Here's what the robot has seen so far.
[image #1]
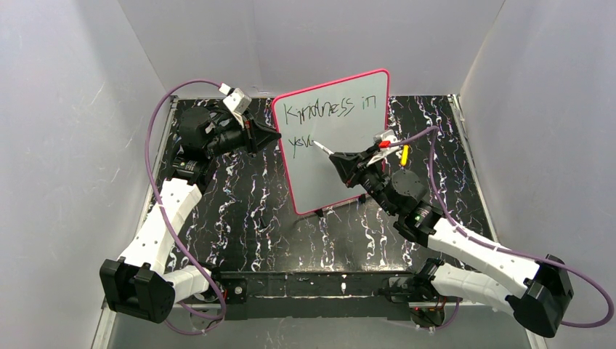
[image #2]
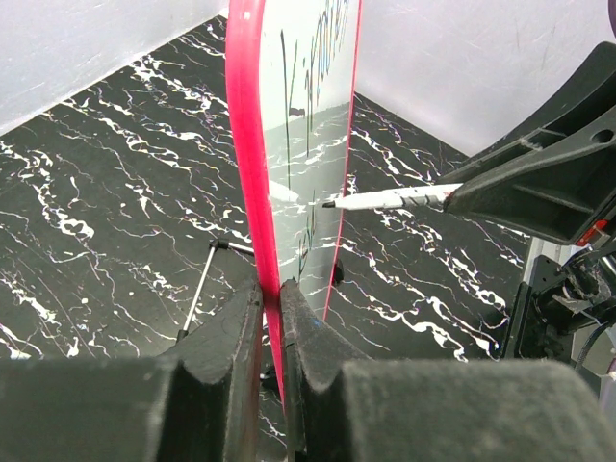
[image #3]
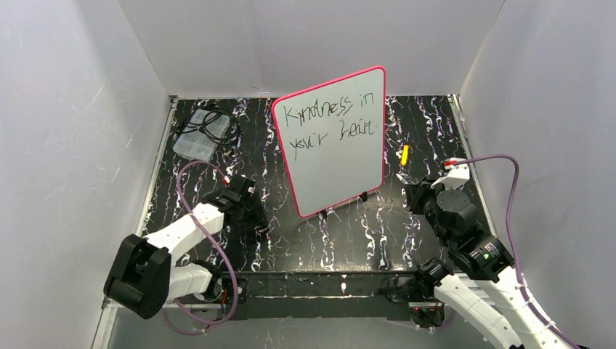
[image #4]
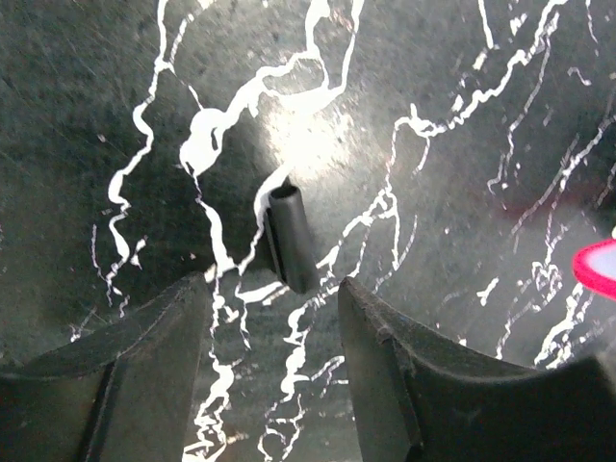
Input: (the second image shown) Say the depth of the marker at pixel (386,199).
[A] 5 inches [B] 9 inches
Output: [B] 9 inches
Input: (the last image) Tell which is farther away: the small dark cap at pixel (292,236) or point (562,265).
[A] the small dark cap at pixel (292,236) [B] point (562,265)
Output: [B] point (562,265)
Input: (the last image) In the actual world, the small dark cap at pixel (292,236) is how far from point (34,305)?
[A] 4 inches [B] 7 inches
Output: [A] 4 inches
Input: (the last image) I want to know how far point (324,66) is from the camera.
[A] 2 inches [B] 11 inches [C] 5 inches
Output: [C] 5 inches
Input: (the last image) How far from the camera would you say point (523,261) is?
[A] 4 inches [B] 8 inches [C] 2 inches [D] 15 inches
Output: [B] 8 inches
